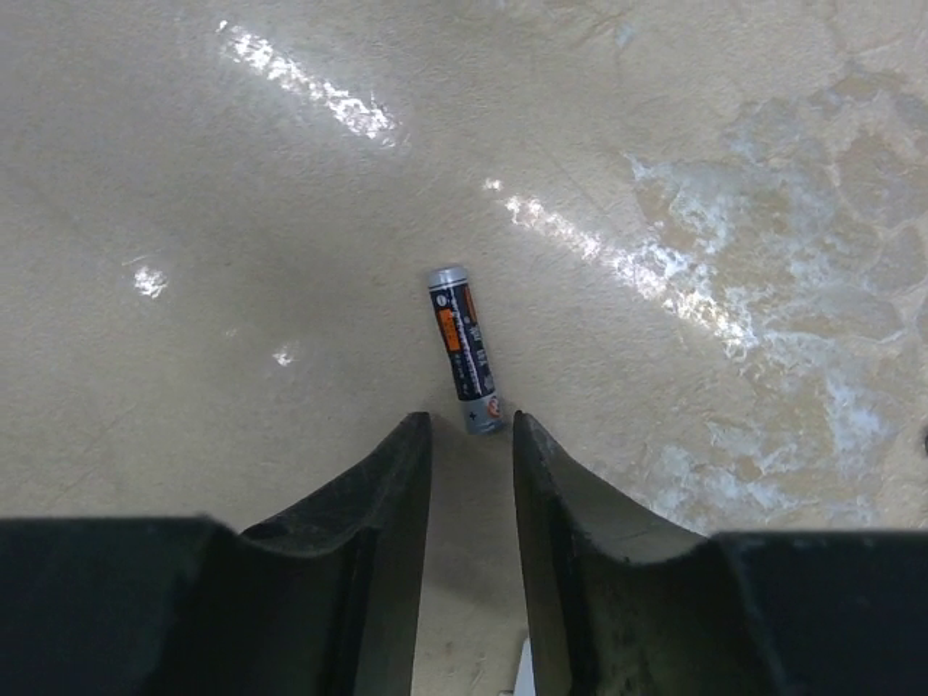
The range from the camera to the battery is 0.141 meters.
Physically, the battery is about 0.043 meters in length.
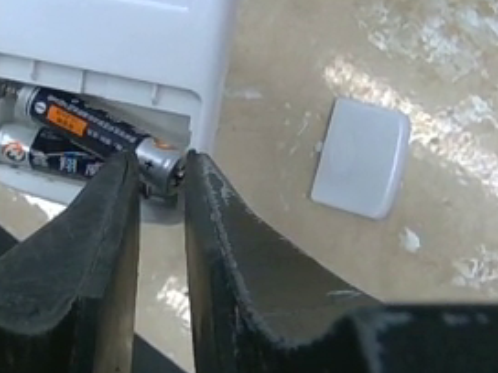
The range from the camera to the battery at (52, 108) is 0.156 meters.
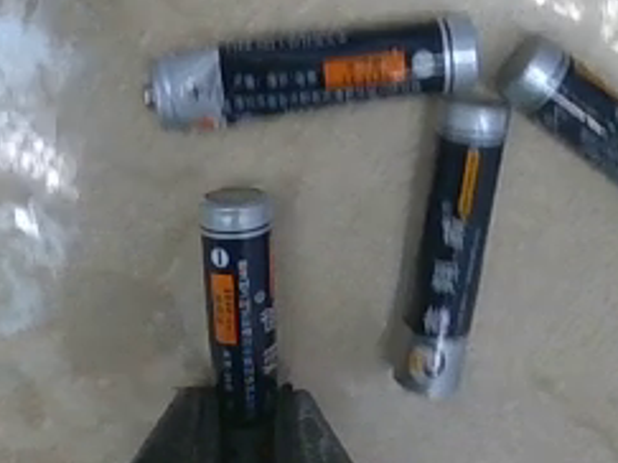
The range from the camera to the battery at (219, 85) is 0.128 meters.
